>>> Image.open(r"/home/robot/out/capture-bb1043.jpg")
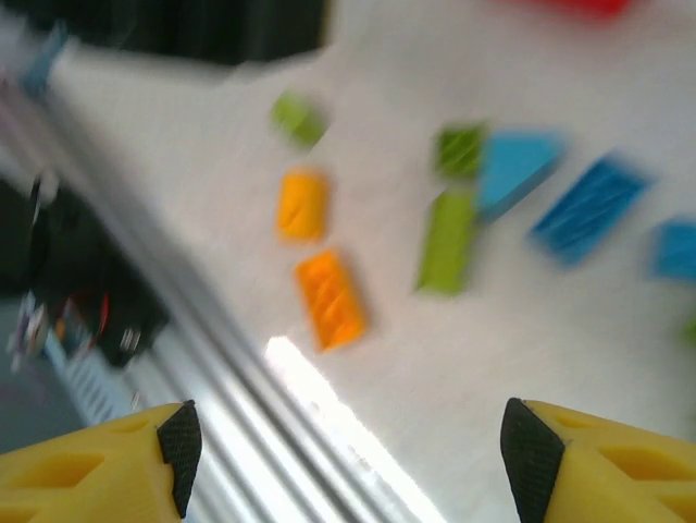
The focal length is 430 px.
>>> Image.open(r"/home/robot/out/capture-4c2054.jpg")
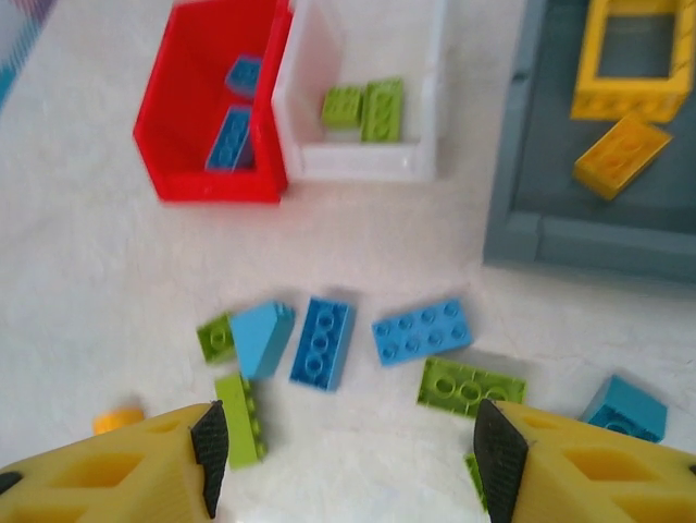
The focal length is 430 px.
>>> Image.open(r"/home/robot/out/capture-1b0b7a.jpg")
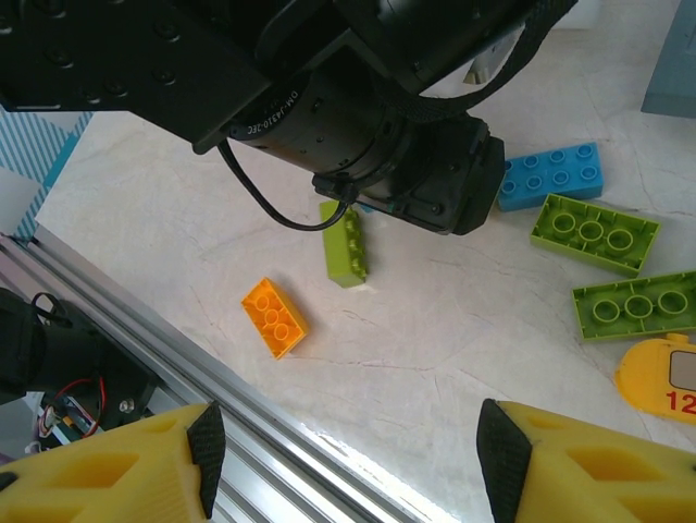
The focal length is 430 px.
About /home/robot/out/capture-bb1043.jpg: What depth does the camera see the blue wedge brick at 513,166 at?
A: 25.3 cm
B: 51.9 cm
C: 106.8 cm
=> A
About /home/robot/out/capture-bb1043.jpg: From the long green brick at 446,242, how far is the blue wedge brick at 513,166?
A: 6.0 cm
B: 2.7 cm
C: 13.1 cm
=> A
